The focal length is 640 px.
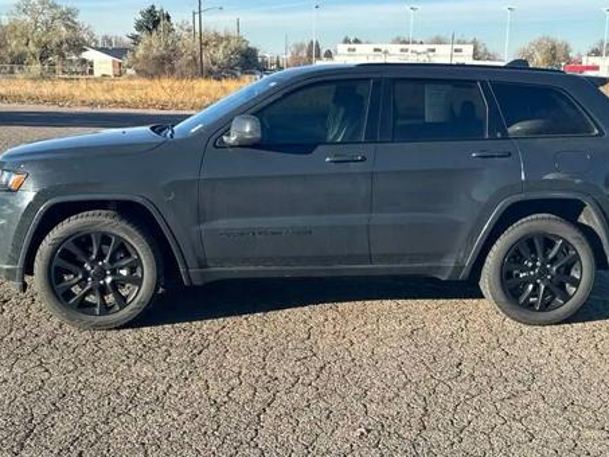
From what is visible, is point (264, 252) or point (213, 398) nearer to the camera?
point (213, 398)

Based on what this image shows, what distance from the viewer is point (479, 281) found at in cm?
490

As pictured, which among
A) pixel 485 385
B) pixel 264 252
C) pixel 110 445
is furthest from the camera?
pixel 264 252

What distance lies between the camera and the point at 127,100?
103 feet

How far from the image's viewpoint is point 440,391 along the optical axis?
366cm

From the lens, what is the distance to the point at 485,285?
15.1 ft

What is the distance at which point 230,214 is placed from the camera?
14.2 feet

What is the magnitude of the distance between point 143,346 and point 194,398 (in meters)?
0.82

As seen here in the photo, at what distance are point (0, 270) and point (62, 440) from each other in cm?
171

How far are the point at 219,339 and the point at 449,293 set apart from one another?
77.9 inches

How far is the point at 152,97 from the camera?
3154 cm

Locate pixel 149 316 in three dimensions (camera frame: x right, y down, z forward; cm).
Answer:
(-111, 63, 468)

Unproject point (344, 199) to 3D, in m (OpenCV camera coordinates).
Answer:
(0.28, -0.20, 4.37)

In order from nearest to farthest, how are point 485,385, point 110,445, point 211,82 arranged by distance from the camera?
point 110,445
point 485,385
point 211,82

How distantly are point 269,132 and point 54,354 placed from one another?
6.50 feet

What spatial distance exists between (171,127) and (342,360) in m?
2.27

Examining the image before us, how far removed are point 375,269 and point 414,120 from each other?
1094 millimetres

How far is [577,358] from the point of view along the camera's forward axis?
13.5ft

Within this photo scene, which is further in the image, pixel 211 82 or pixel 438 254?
pixel 211 82

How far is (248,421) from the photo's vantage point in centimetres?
335

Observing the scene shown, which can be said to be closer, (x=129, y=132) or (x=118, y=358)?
(x=118, y=358)

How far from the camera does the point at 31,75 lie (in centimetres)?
5846

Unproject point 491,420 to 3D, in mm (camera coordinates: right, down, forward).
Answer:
(981, 1004, 3374)
